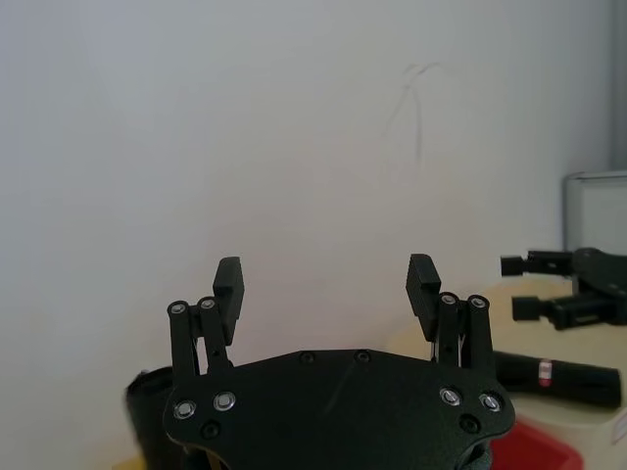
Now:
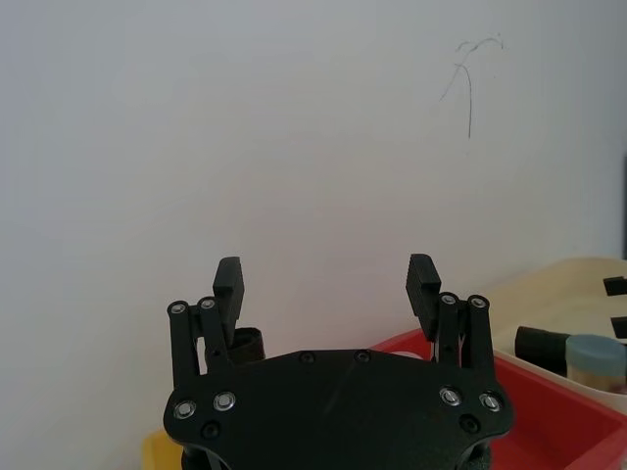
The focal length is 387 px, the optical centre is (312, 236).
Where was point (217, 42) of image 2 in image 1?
[149, 51]
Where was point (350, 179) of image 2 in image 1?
[296, 200]
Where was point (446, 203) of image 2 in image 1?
[396, 225]
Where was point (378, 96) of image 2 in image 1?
[325, 115]
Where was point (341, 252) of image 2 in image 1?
[287, 277]
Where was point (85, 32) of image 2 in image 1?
out of view
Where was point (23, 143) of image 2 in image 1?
out of view
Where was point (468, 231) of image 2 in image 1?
[419, 253]
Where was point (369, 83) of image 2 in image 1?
[316, 102]
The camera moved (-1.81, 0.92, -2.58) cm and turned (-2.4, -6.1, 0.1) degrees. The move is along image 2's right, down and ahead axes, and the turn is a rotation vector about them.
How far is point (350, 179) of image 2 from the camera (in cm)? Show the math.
Same point in image 1: (296, 200)
Lens distortion: small
Corrected for the turn = (296, 200) rotated by (2.4, 6.1, -0.1) degrees = (337, 183)
Parallax in x = 337 - 350 = -13 px
Pixels from centre = 337 - 312 = 25 px
Depth = (focal length * move right - pixels from centre * move ahead) / parallax = (387 * (-1.81) - 25 * (-2.58)) / (-13) = (-700.47 - (-64.5)) / (-13) = -635.97 / (-13) = 48.9 cm
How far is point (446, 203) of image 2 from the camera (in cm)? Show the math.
Same point in image 1: (396, 225)
Lens distortion: small
Corrected for the turn = (396, 225) rotated by (2.4, 6.1, -0.1) degrees = (441, 208)
Parallax in x = 441 - 446 = -5 px, too small to triangulate
Estimated depth ≈ 58.2 cm
